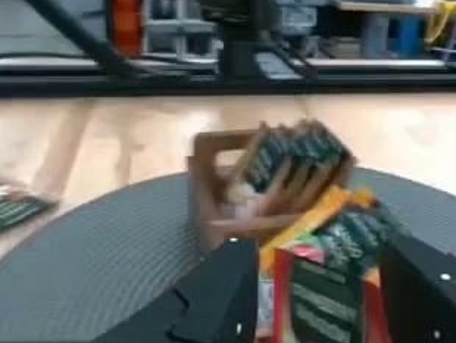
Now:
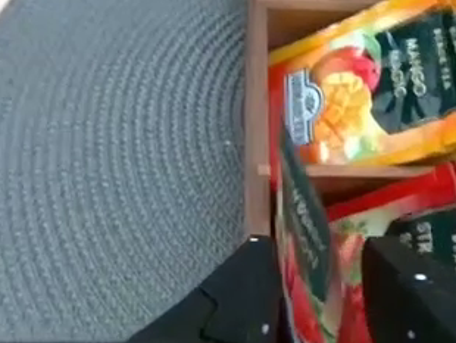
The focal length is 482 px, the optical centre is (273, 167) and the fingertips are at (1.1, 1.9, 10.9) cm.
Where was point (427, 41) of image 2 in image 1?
[350, 223]
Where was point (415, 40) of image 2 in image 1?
[342, 225]
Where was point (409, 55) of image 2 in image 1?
[340, 235]
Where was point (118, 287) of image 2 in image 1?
out of view
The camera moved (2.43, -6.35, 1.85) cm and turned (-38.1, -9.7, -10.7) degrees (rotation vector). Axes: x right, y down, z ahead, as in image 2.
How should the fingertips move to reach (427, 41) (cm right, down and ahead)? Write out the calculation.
Same point in image 1: (350, 223)
Lens distortion: small
Without the rotation = (350, 223) rotated by (38.1, 9.7, 10.7) degrees = (479, -105)
Shift in y = -105 − 41 = -146 px
Pixels from centre = -105 − 167 = -272 px
Depth = (focal length × move down − pixels from centre × move ahead) ÷ shift = (482 × (-6.35) − (-272) × 1.85) ÷ (-146) = (-3060.7 − (-503.2)) ÷ (-146) = -2557.5 ÷ (-146) = 17.5 cm
Right of the camera = (x − centre x) × depth ÷ focal length = (427 − 273) × 17.5 ÷ 482 = 5.6 cm
Down from the camera = (y − centre y) × depth ÷ focal length = (41 − 167) × 17.5 ÷ 482 = -4.6 cm
Offset = (right, down, depth) − fingertips = (5.6, -4.6, 17.5) − (1.1, 1.9, 10.9) = (4.5, -6.5, 6.6) cm
Would the fingertips close on that exact spot? no
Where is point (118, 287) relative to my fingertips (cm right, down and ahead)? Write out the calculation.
Same point in image 1: out of view, so can't triangulate
Estimated depth ≈ 17.5 cm
Right of the camera = (x − centre x) × depth ÷ focal length = (118 − 273) × 17.5 ÷ 482 = -5.6 cm
Down from the camera = (y − centre y) × depth ÷ focal length = (287 − 167) × 17.5 ÷ 482 = 4.4 cm
Offset = (right, down, depth) − fingertips = (-5.6, 4.4, 17.5) − (1.1, 1.9, 10.9) = (-6.7, 2.5, 6.6) cm
Would the fingertips close on that exact spot? no
